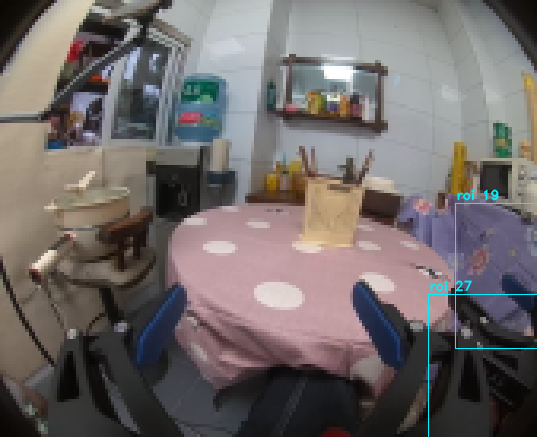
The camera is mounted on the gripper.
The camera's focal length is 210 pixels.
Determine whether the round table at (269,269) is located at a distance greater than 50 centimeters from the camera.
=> no
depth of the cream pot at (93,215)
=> 38.9 centimeters
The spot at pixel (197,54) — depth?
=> 99.9 centimeters
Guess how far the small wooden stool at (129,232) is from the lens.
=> 43.3 centimeters
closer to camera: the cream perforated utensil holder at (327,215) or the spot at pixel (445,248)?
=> the cream perforated utensil holder at (327,215)
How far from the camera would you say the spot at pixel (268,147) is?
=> 131.3 centimeters
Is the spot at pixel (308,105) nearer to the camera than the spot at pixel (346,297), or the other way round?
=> the spot at pixel (346,297)
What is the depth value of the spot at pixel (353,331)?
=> 21.4 centimeters
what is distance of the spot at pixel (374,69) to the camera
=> 101.5 centimeters
